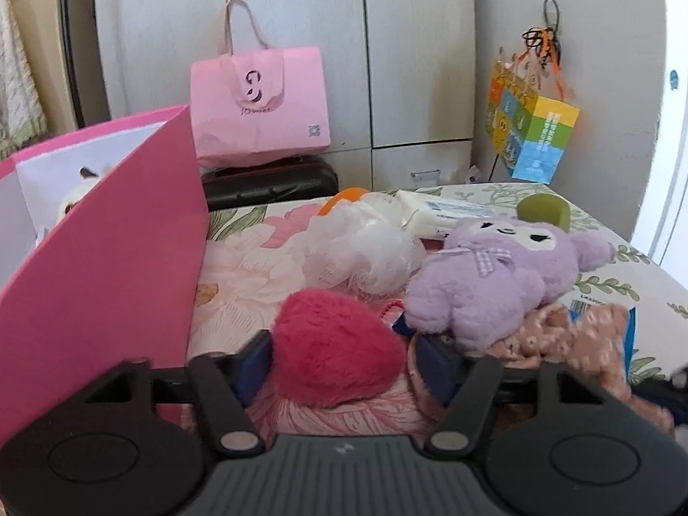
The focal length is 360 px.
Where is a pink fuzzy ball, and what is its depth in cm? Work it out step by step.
Location: (336, 355)
Opposite edges: (272, 337), (402, 368)
Apparent size = √((402 − 272)² + (368 − 337)²) = 134 px
Actual size ≈ 5.8 cm
Distance from the camera = focal length × actual size ÷ apparent size = 360 × 5.8 ÷ 134 = 15.6 cm
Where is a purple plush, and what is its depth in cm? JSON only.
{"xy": [496, 270], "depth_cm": 13.2}
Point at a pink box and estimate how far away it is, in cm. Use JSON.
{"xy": [54, 311], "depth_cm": 6.8}
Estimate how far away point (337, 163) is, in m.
0.993
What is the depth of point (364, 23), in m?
0.800
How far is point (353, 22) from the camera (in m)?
0.792
